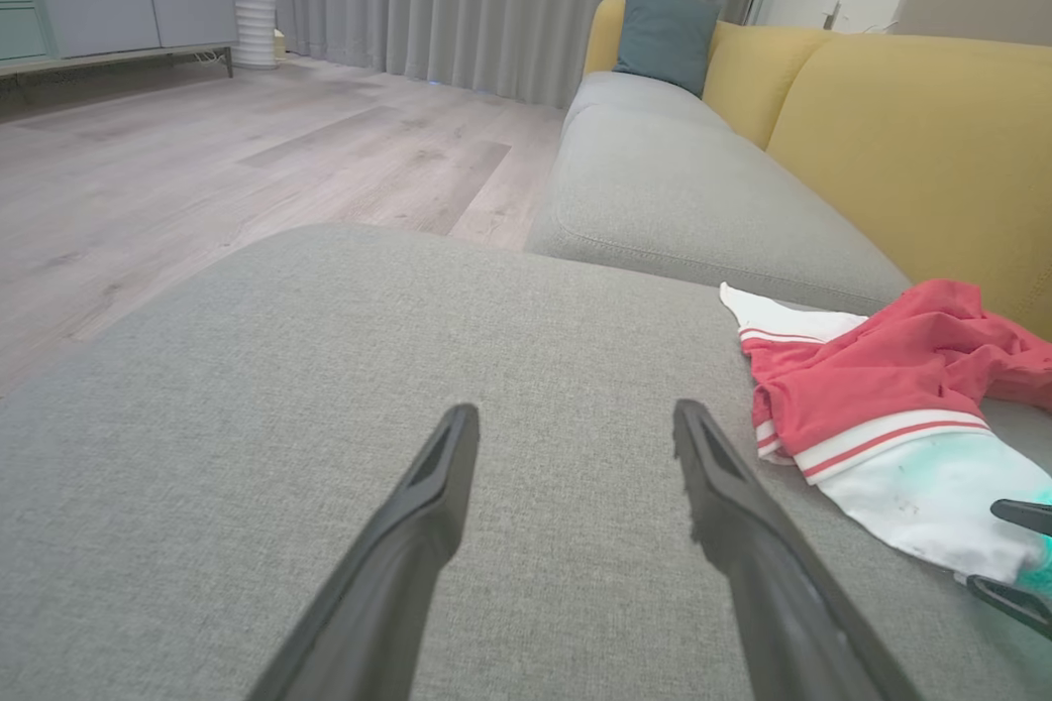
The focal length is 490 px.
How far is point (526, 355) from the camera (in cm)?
30.4
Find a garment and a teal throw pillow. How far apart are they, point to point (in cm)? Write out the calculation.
Garment: pixel (876, 381), depth ≈ 28.1 cm
Teal throw pillow: pixel (669, 21), depth ≈ 230.1 cm
Gap in the image plane ≈ 171.5 cm
Depth gap = 230.1 − 28.1 = 202.0 cm
Straight-line distance = √(gap in the image plane² + depth gap²) = √(171.5² + 202.0²) = 265.0 cm
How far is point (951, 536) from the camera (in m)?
0.230
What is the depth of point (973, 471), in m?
0.255
